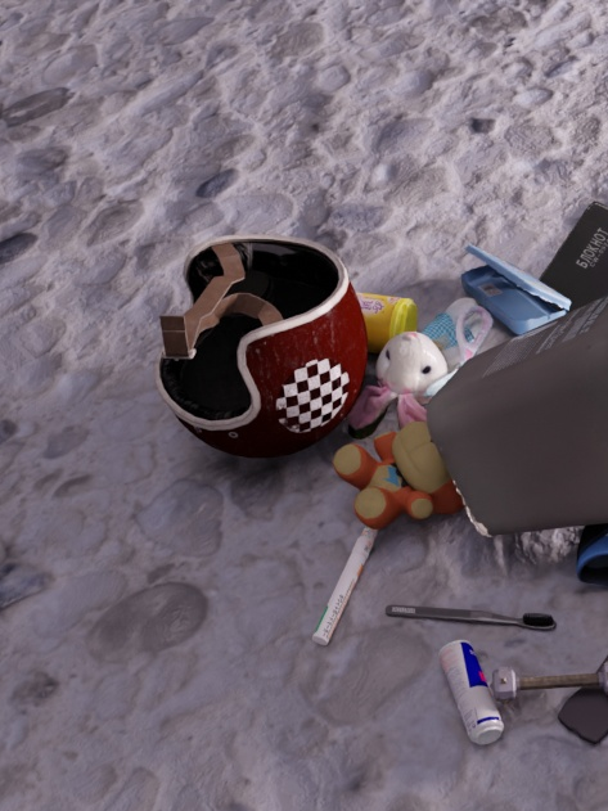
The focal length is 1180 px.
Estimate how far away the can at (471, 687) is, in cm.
105.9
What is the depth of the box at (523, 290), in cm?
131.5
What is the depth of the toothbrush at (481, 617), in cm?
112.2
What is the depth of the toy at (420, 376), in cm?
127.9
